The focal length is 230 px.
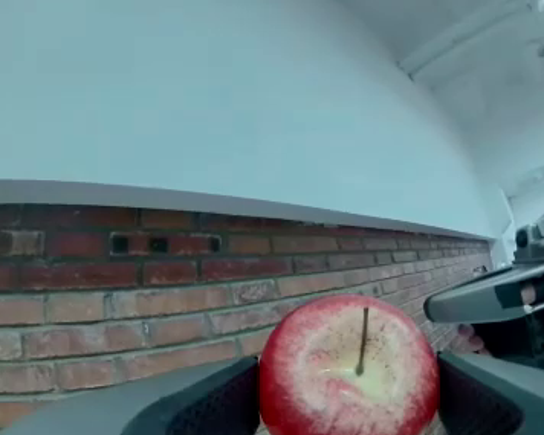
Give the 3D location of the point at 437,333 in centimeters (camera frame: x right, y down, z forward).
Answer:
(77.7, 56.9, 82.4)

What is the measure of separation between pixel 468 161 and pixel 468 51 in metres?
1.248

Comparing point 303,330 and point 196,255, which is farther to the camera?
point 196,255

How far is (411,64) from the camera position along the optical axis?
1.487 metres

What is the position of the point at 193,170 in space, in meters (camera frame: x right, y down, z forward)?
(-0.136, -0.081, 0.414)

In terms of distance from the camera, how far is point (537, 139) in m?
1.614

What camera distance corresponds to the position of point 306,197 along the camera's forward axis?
521 mm

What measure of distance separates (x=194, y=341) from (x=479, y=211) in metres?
2.418

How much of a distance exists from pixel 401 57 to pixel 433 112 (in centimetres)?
56.7

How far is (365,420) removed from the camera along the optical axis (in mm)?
48

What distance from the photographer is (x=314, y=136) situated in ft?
2.009

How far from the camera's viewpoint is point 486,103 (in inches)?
81.95

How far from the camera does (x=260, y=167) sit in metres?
0.487

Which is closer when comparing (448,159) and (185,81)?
(185,81)

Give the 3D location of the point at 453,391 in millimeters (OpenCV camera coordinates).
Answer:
(54, 57, 45)

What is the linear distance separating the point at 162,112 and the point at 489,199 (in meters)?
3.371

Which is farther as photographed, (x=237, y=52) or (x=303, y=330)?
(x=237, y=52)

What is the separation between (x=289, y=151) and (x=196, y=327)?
0.428 meters

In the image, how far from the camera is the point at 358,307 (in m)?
0.073

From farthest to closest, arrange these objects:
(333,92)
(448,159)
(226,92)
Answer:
(448,159) > (333,92) > (226,92)

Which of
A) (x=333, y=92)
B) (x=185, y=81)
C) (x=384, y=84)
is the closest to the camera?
(x=185, y=81)

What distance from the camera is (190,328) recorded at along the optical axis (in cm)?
44.1

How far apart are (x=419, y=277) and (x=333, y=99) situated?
85.4 centimetres
